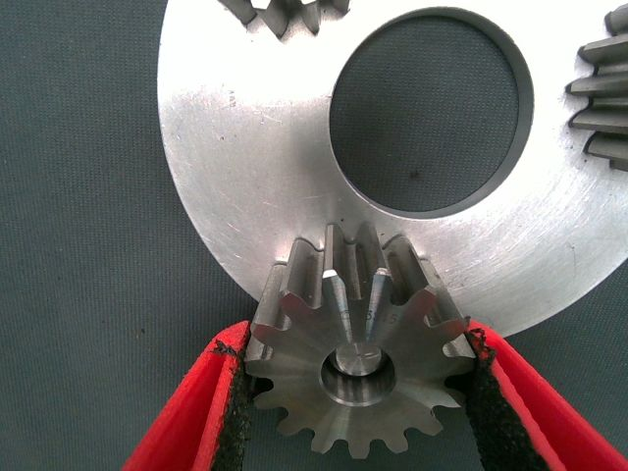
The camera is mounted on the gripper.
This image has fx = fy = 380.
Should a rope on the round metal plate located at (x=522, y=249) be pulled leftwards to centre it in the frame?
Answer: yes
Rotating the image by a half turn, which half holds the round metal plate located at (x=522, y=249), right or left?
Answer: left
